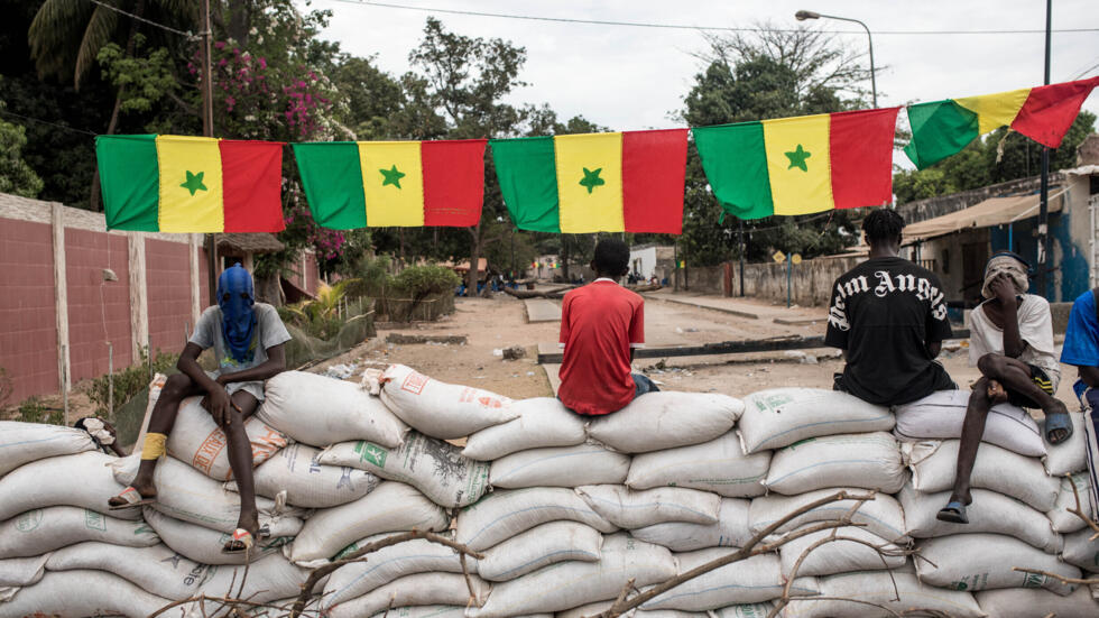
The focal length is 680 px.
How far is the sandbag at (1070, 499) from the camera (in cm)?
269.1
